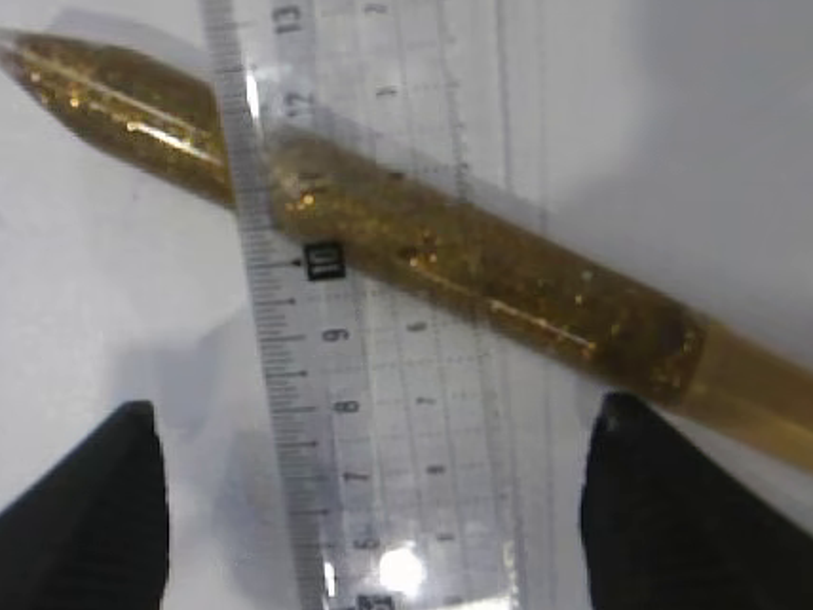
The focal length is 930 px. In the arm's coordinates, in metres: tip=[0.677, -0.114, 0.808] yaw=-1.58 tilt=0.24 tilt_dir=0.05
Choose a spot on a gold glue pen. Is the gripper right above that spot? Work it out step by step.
Gold glue pen: at (453, 255)
Going straight down, the gripper lands at: (370, 409)
Error right in the image ≈ 0.011 m
Error up in the image ≈ 0.022 m
Image right, in the arm's axes = (cos(yaw), sin(yaw)) = (cos(-1.58), sin(-1.58)) = (-0.009, -1.000)
Image up, in the arm's axes = (-sin(yaw), cos(yaw)) = (1.000, -0.009)
Move = error right · image right + error up · image up = 0.011 · (-0.009, -1.000) + 0.022 · (1.000, -0.009) = (0.022, -0.011) m
Goal = tip + move = (0.677, -0.114) + (0.022, -0.011) = (0.699, -0.125) m
Distance to move = √(0.022² + (-0.011)²) = 0.025 m
Lined up (within 0.02 m)? 0.025 ≥ 0.02, so no
